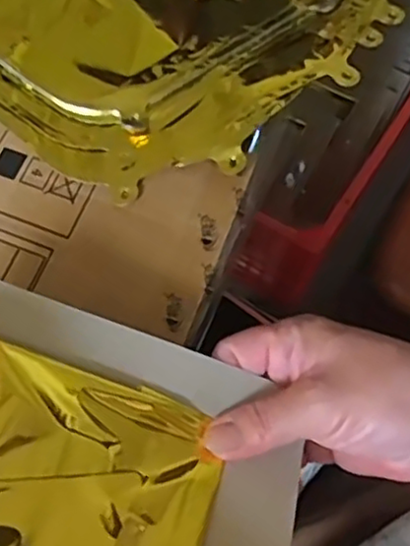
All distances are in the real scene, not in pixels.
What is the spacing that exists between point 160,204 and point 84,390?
12.6 cm

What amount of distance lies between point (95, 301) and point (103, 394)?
6.7 centimetres

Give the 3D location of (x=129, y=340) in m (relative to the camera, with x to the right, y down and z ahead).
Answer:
(-0.036, 0.032, 0.318)

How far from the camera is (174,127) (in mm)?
399

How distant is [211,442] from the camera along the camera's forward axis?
1.010 ft

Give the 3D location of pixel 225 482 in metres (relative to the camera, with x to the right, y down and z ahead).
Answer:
(0.008, 0.093, 0.305)

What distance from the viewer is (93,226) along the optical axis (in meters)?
0.374

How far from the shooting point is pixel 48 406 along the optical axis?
293 mm

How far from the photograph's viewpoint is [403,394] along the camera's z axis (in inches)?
11.76

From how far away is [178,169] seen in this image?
39.1cm

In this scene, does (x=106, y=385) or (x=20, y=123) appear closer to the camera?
(x=106, y=385)

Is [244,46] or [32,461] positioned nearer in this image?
[32,461]

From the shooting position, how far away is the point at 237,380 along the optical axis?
32.5cm

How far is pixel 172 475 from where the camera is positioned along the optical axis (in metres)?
0.298

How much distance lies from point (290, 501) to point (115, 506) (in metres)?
0.080

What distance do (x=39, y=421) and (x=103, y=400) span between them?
0.030 meters

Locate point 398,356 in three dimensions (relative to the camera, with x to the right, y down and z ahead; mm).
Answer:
(82, 36, 307)

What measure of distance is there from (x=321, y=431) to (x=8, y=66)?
280mm

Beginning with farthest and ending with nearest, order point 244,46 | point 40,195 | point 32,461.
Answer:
point 244,46
point 40,195
point 32,461

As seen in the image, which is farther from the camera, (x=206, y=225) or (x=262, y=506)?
(x=206, y=225)

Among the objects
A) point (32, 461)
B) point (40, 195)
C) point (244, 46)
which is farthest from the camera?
point (244, 46)

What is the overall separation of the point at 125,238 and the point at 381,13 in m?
0.226

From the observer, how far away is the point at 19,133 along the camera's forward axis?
394 millimetres
